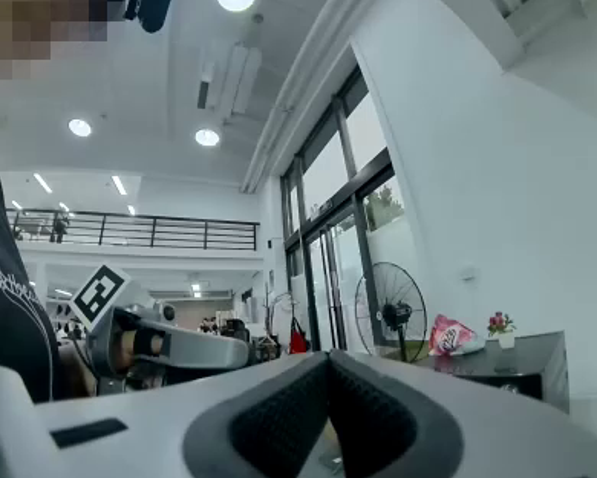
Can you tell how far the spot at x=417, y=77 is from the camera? 1.69m.
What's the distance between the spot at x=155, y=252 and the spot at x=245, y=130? 3.32m.
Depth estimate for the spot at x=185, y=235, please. 5.22m.
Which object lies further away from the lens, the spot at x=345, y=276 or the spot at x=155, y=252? The spot at x=155, y=252.
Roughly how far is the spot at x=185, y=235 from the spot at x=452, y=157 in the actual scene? 5.37m.
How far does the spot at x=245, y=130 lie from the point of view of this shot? 4.91m.
